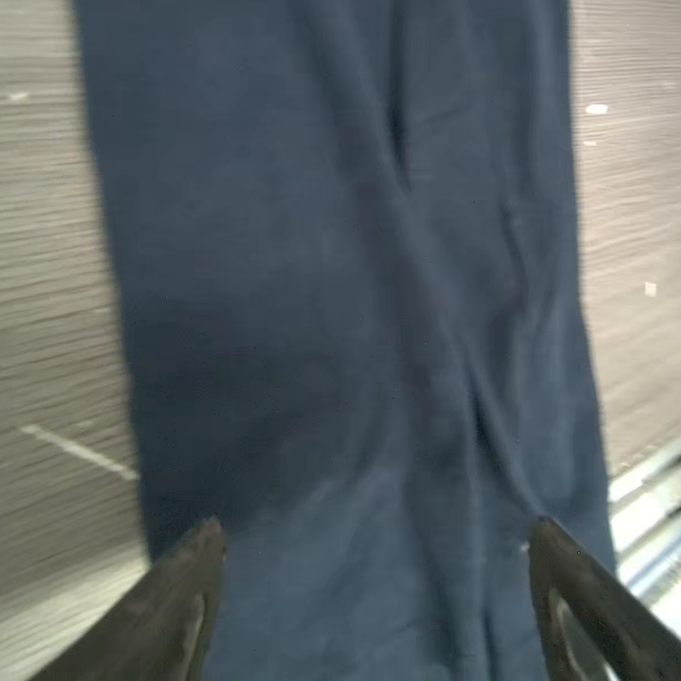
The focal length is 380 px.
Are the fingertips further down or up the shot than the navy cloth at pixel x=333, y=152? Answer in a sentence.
In the shot, the fingertips appear further down.
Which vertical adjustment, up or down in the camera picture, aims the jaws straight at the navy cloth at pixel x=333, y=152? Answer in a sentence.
In the gripper's camera frame, the direction toward the navy cloth is up.
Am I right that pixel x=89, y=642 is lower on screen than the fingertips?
Yes.
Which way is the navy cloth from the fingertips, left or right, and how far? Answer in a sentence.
Compared with the fingertips, the navy cloth sits off to the side by 0.011 m left.
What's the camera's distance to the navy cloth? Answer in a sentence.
In this image, the depth of the navy cloth is roughly 0.152 m.
